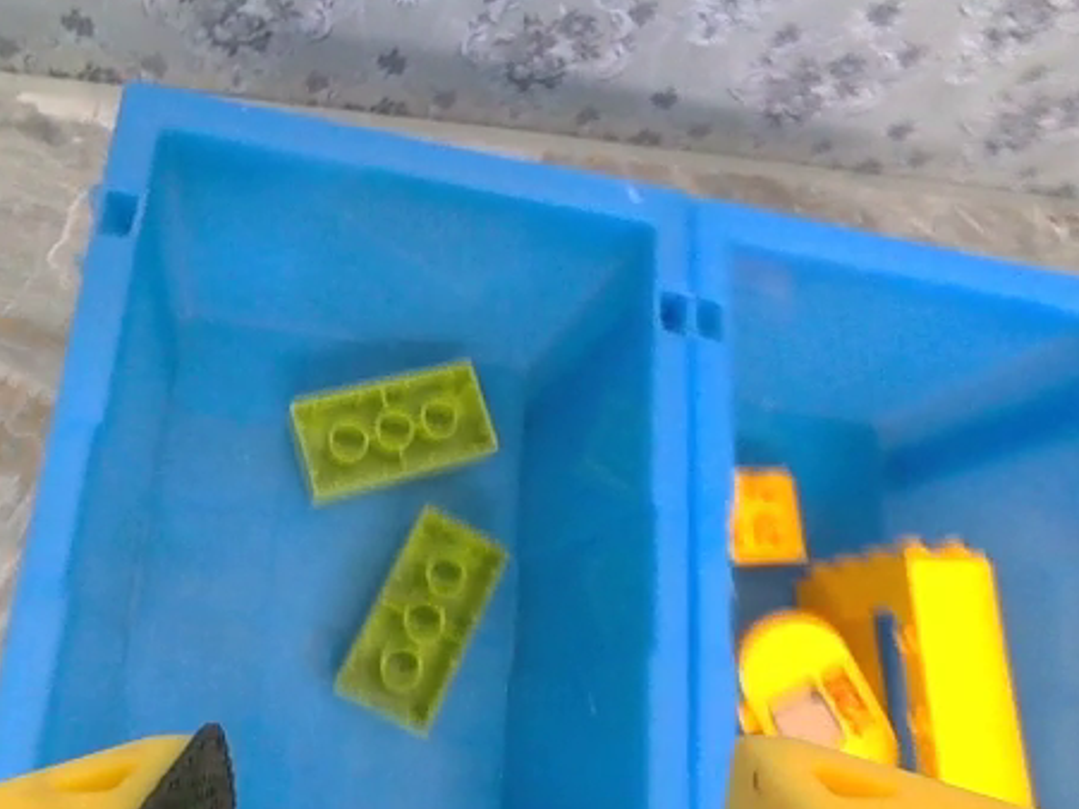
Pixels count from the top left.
**For this image, determine the depth of the lime-green studded plastic brick at (407, 649). (in cm) Round it. Write numbers in words.**
twenty-nine centimetres

**Determine the physical width of the lime-green studded plastic brick at (407, 649). (in cm) Round it. Write numbers in words.**
three centimetres

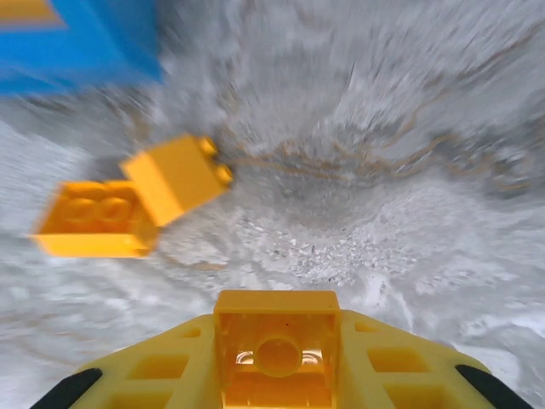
**For this image, determine the depth of the blue bin. (in cm) Round it. Write numbers in words.**
eleven centimetres

**Determine the physical width of the orange lego at (176, 176). (in cm) Round it. Write numbers in words.**
three centimetres

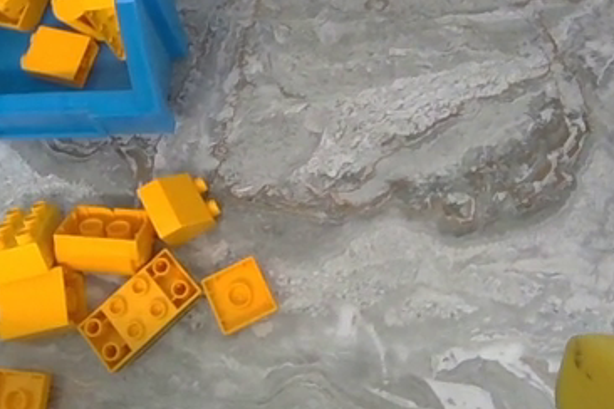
**For this image, determine the depth of the orange lego at (237, 290). (in cm) Round it. Write numbers in words.**
thirty-five centimetres

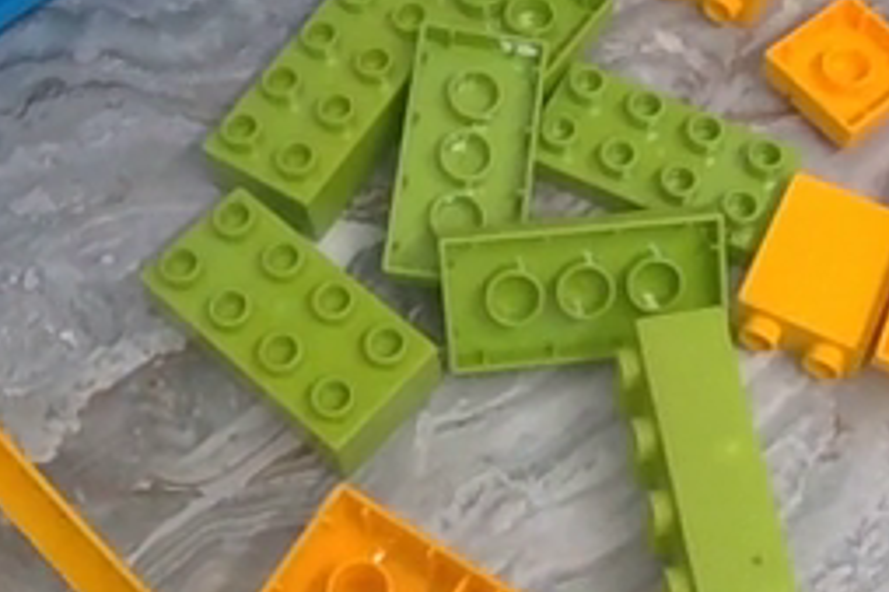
**For this image, determine the depth of the lime-green studded plastic brick at (246, 285). (in cm) Round it. Write numbers in words.**
thirty-one centimetres

